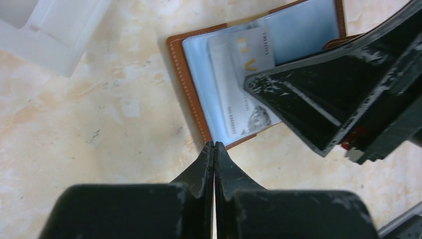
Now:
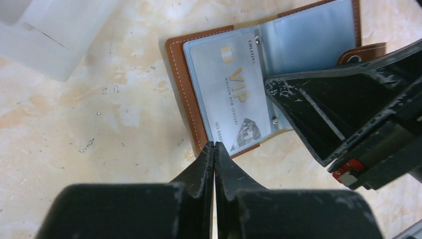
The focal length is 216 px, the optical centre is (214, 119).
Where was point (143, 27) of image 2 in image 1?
[137, 24]
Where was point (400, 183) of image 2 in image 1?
[402, 162]
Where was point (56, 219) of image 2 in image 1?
on the gripper
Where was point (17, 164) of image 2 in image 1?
[32, 156]
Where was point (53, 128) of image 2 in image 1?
[62, 122]
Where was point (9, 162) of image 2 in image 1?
[25, 154]
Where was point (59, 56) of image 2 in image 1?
[62, 53]
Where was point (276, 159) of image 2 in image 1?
[273, 143]
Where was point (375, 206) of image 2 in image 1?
[377, 186]
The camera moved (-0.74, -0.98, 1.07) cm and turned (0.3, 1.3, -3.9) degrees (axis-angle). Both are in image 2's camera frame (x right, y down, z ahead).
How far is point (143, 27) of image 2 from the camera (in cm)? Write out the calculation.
In image 1: (137, 24)
Lens distortion: small
Corrected for the turn = (137, 24) rotated by (-0.3, -1.3, 3.9) degrees = (138, 19)
Parallax in y = 19 − 27 = -8 px, too small to triangulate
Estimated depth ≈ 14.3 cm
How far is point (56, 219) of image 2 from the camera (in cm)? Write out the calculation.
In image 1: it moves with the camera, so can't triangulate
Estimated depth ≈ 3.0 cm
